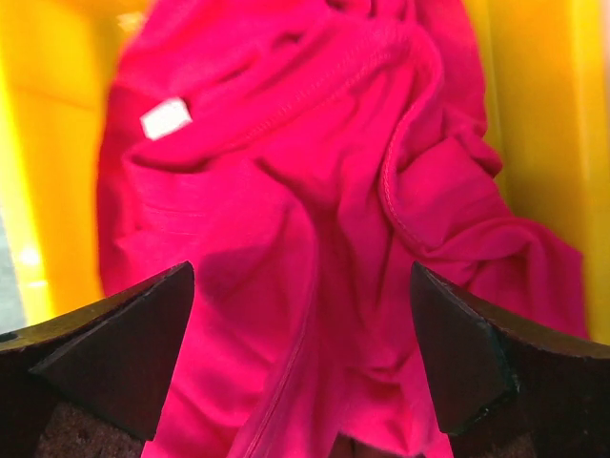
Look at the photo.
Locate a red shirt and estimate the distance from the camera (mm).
(x=315, y=191), 173 millimeters
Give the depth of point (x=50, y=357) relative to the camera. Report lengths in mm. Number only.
70
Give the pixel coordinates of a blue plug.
not visible
